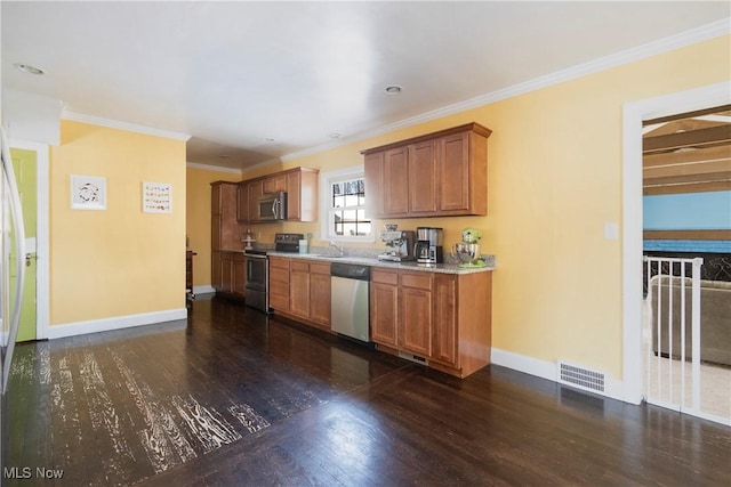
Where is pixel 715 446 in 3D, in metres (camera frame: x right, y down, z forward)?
(2.04, 1.18, 1.99)

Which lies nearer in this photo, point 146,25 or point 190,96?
point 146,25

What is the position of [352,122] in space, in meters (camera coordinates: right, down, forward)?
(-0.16, -1.48, 4.18)

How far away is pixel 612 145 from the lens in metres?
2.62

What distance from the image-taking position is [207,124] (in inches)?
169

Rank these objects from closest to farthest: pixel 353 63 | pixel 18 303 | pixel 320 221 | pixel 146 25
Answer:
pixel 18 303 < pixel 146 25 < pixel 353 63 < pixel 320 221

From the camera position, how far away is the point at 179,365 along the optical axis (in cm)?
317

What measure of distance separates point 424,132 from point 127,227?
3.96 meters

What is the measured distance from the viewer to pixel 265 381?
112 inches

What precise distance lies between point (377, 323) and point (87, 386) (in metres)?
2.51

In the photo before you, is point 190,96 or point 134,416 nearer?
point 134,416

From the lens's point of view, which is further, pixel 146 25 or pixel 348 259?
pixel 348 259

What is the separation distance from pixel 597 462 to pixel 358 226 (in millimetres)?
3621

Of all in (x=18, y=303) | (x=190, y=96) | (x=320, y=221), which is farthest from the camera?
(x=320, y=221)

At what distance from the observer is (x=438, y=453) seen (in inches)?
75.7

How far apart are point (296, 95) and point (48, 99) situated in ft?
8.42

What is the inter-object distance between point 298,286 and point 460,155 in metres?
2.69

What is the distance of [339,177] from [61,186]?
3361 mm

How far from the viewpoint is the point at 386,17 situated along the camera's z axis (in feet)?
6.98

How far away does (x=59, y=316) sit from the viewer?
13.1ft

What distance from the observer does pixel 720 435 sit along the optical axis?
2.10 meters

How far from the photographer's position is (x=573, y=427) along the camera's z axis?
2197 millimetres

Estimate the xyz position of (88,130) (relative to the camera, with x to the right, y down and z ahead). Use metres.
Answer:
(-3.35, -1.37, 4.13)
